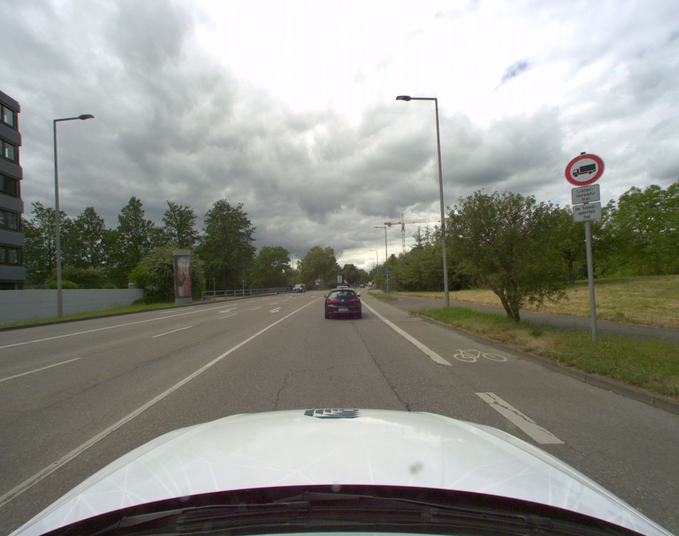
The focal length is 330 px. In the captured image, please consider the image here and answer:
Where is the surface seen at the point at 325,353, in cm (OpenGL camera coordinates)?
(-33, -192, -742)

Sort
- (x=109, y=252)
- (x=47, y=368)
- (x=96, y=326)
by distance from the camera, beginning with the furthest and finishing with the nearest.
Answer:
1. (x=109, y=252)
2. (x=96, y=326)
3. (x=47, y=368)

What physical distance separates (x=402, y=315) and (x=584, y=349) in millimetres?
10743

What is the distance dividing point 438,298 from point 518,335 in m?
21.8

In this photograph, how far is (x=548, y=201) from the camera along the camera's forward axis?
8.43 metres

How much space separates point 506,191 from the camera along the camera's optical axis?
9.15 m

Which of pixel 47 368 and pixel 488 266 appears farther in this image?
pixel 488 266

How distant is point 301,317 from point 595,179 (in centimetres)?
1289

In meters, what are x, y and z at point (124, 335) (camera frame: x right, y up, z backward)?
(-7.31, -2.27, -10.94)

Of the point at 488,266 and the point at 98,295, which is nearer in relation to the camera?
the point at 488,266

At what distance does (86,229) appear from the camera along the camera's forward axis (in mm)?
53905

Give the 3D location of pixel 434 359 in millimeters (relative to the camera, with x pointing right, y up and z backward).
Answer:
(1927, -1846, -6807)

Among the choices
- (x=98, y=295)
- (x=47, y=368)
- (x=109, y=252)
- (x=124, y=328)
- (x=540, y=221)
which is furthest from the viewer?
(x=109, y=252)

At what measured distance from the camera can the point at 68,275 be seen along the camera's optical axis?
112 feet

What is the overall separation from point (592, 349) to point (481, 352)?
196 centimetres

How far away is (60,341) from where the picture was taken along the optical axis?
9.77m

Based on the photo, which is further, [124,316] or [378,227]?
[378,227]

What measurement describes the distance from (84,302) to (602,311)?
30.5 metres

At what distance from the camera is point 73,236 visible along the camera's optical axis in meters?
54.3

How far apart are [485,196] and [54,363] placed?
1089 centimetres

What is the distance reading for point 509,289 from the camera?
27.4 ft

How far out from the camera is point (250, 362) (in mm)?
6704

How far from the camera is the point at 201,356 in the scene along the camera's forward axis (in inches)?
290
